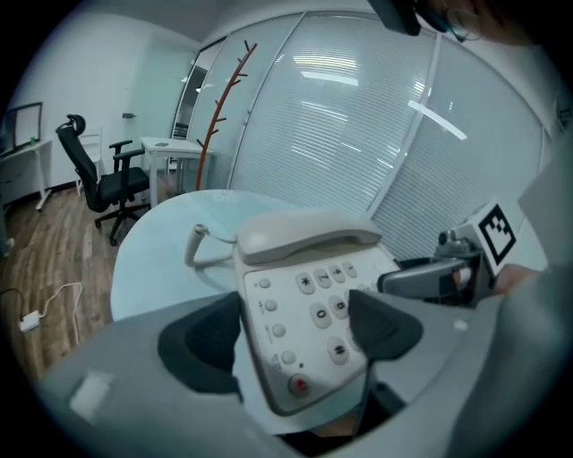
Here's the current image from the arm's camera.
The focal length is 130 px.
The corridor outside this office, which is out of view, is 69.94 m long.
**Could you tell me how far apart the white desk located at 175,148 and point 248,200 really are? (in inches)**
37.6

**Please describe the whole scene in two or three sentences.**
A fisheye view looks past a gripper at a white push-button telephone sitting on a pale rounded table, with another gripper carrying a black-and-white square marker on the right. Behind the table are glass partitions with blinds and a brown coat stand. On the left, a black office chair stands on a wood-look floor near white desks and a monitor.

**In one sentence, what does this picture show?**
A gripper's dark-tipped jaws are on either side of a white corded telephone on a pale round table in an office.

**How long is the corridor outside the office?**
The corridor is 69.94 m long.

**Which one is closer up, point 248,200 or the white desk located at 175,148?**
point 248,200

